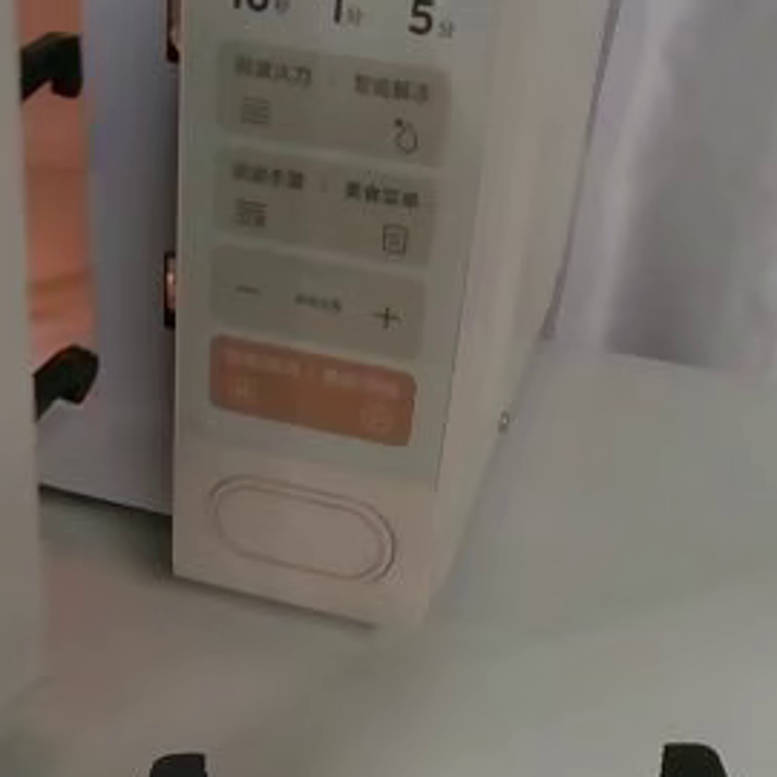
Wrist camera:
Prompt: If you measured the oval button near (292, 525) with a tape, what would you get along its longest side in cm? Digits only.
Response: 5.7

